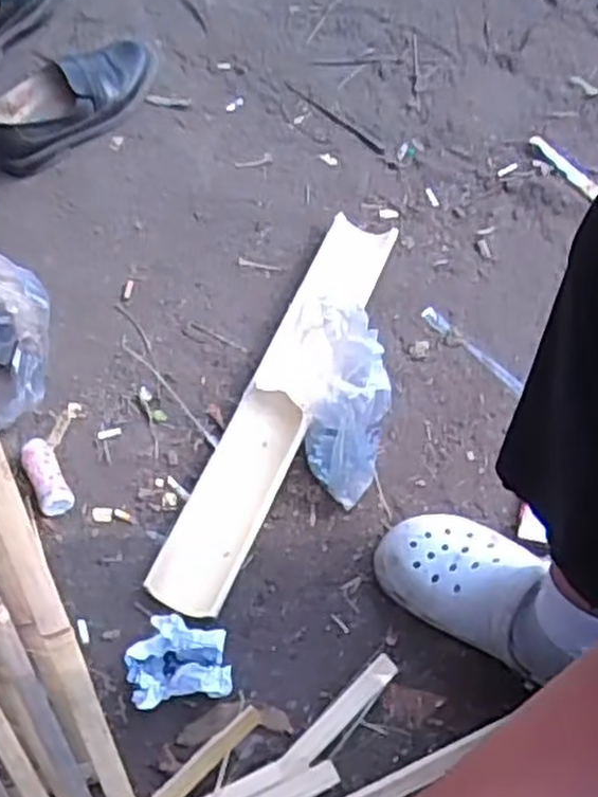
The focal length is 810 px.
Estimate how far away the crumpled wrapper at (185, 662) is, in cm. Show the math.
Endpoints: (125, 666), (231, 667)
Physical size ≈ 10.3 cm
Size in the image = √((231 - 125)² + (667 - 666)²) = 106 px
Distance from the camera = focal length × physical size / size in the image = 810 × 10.3 / 106 = 78.7 cm
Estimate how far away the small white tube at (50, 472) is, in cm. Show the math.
Endpoints: (29, 439), (62, 515)
Physical size ≈ 9.3 cm
Size in the image = √((62 - 29)² + (515 - 439)²) = 83 px
Distance from the camera = focal length × physical size / size in the image = 810 × 9.3 / 83 = 90.8 cm
